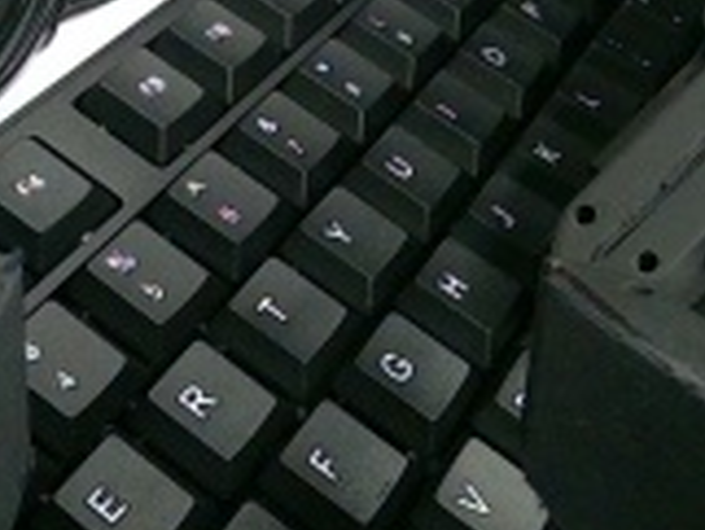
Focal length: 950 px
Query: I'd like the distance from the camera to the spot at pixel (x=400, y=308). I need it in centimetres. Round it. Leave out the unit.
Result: 15
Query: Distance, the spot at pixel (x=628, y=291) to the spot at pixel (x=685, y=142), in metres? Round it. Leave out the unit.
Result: 0.06
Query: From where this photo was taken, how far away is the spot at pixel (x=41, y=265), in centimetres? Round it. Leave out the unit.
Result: 13
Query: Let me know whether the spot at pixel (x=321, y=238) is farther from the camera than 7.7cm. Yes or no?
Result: yes
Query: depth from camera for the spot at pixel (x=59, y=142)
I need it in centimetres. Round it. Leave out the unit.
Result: 15
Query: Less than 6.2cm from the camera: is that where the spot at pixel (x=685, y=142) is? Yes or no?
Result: no
